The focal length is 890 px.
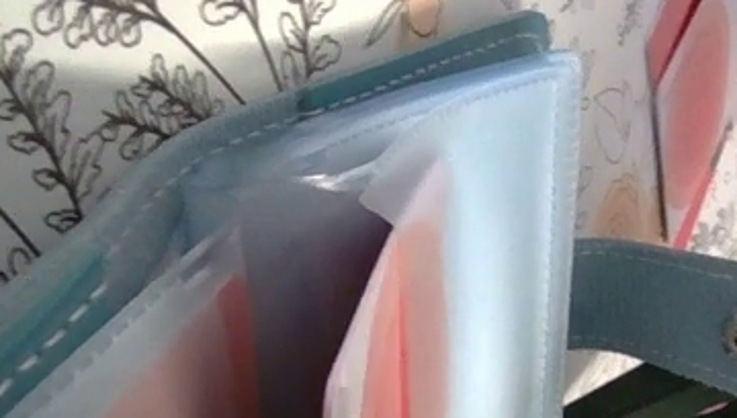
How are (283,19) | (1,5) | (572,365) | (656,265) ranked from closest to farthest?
1. (1,5)
2. (283,19)
3. (656,265)
4. (572,365)

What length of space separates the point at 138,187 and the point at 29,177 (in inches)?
0.45

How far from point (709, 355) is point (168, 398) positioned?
0.294 feet

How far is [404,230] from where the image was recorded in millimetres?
99

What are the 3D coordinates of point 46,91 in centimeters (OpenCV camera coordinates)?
(-2.5, -0.9, 7.0)

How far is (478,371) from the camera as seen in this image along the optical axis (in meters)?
0.13

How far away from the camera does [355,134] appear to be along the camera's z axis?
0.320 feet

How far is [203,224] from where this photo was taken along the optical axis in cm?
8.6

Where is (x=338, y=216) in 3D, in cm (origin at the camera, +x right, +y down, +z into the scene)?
(-0.3, 0.1, 9.4)

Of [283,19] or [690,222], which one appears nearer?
[283,19]

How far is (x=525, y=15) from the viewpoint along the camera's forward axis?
5.53 inches

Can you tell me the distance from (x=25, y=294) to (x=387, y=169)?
4.4 cm

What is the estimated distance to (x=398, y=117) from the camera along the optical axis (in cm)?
10.2

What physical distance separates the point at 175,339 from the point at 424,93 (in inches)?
1.71

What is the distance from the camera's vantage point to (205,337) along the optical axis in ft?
0.28

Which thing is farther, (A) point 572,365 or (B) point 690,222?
(B) point 690,222

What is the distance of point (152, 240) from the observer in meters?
0.08

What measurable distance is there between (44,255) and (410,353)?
4.9 cm

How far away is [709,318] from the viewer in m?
0.13

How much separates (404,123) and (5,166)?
0.157ft

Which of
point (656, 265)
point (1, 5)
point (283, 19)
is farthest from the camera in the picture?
point (656, 265)

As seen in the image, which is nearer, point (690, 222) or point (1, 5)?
point (1, 5)

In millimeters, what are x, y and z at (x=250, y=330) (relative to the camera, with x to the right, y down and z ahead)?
(-12, 13, 90)
